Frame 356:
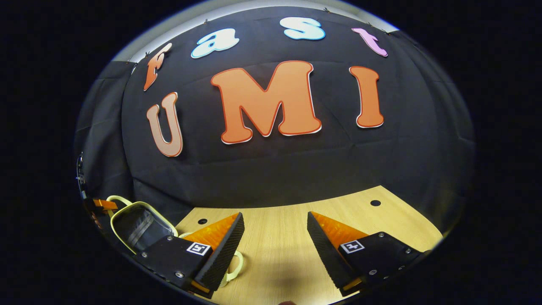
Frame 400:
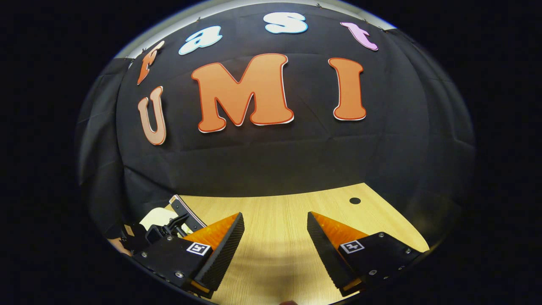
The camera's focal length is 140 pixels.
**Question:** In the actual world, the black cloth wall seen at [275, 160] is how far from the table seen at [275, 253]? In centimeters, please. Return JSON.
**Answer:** {"estimate_cm": 38.3}

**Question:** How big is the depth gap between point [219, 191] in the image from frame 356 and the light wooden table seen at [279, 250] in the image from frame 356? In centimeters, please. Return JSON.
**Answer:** {"estimate_cm": 22.3}

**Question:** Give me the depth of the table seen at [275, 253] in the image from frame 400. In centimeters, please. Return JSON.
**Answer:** {"estimate_cm": 30.9}

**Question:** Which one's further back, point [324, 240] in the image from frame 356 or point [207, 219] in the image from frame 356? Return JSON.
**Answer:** {"estimate": "point [207, 219] in the image from frame 356"}

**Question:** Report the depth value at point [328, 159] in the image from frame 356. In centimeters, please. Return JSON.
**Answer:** {"estimate_cm": 49.9}

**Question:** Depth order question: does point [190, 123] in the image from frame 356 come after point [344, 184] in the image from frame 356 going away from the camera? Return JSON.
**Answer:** {"estimate": false}

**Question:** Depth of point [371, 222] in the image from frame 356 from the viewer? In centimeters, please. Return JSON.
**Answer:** {"estimate_cm": 36.2}

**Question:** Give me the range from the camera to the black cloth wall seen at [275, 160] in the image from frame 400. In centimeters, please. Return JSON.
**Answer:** {"estimate_cm": 53.0}

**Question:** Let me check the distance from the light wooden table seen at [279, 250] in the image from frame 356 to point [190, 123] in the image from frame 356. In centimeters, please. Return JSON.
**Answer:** {"estimate_cm": 62.1}

